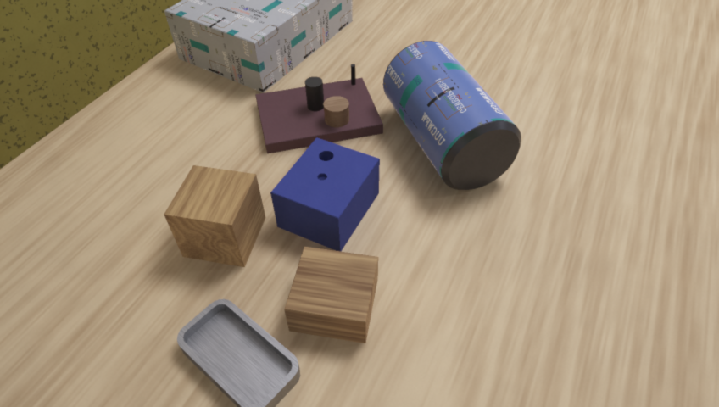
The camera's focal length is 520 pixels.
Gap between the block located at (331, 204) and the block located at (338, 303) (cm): 1.8 cm
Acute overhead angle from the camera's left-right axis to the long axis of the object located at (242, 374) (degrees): 40°
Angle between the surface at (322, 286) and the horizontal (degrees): 0°
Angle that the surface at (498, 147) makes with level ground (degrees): 90°
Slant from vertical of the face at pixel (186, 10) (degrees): 90°
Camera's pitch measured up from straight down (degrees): 42°
